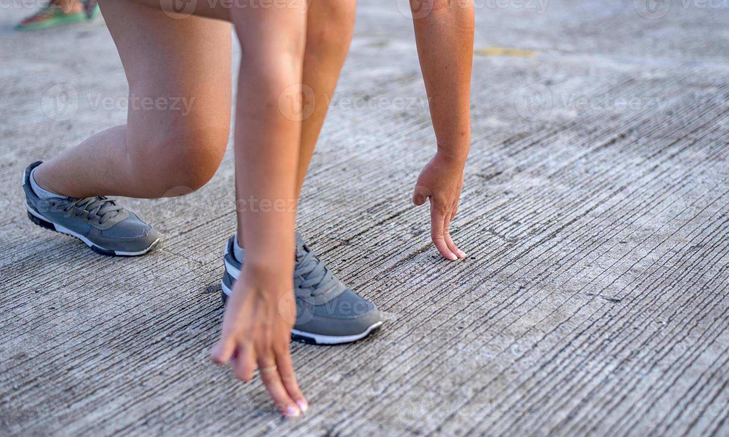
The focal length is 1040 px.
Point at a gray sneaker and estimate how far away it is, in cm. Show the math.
Position in the image: (316, 300)
Edges: (226, 251), (374, 331)
Span in the image = sqrt((374 - 226)**2 + (331 - 251)**2) = 168 px
Actual span ~ 22.6 cm
Distance = focal length * actual span / span in the image = 1040 * 22.6 / 168 = 139.9 cm
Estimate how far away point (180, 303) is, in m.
1.496
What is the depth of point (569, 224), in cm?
169.0
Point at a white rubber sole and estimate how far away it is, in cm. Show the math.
Position in the image: (318, 336)
Edges: (220, 285), (360, 339)
Span in the image = sqrt((360 - 220)**2 + (339 - 285)**2) = 150 px
Actual span ~ 19.9 cm
Distance = focal length * actual span / span in the image = 1040 * 19.9 / 150 = 138.0 cm
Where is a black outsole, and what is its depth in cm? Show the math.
Position in the image: (303, 337)
Edges: (220, 299), (364, 338)
Span in the image = sqrt((364 - 220)**2 + (338 - 299)**2) = 149 px
Actual span ~ 20.0 cm
Distance = focal length * actual span / span in the image = 1040 * 20.0 / 149 = 139.6 cm
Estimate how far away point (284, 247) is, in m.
1.179
